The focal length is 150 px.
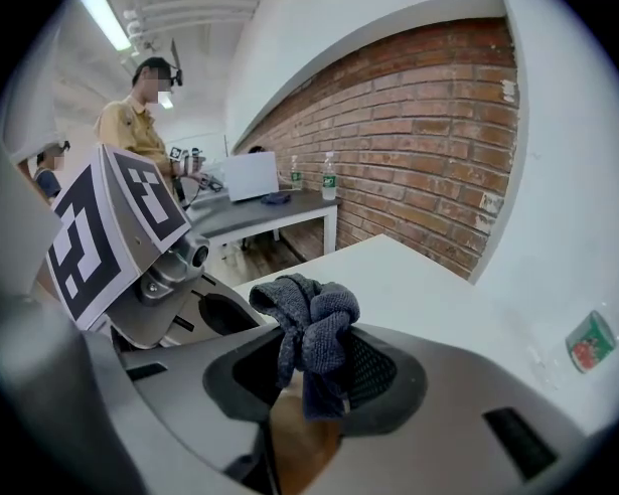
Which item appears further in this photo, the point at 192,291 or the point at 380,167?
the point at 380,167

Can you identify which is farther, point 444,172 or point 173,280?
point 444,172

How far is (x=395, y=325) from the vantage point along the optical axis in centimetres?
17.8

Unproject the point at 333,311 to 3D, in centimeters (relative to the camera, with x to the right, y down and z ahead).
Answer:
(1.5, 4.0, 9.1)

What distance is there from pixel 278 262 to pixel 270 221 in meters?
1.016

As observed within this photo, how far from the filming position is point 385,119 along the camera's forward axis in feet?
1.330

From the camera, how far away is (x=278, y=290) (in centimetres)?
9.9

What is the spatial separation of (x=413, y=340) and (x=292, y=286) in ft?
0.270

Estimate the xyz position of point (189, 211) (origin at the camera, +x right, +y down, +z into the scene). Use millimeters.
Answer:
(-737, -218, 790)

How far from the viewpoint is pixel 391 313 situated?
195mm

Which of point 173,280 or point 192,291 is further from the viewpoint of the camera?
point 192,291

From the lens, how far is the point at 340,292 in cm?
9.7

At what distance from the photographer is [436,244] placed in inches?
16.11

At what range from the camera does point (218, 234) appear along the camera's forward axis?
1.792 ft

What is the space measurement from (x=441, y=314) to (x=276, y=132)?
5.227ft

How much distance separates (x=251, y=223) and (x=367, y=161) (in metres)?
0.534

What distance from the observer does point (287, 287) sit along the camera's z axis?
0.104 meters
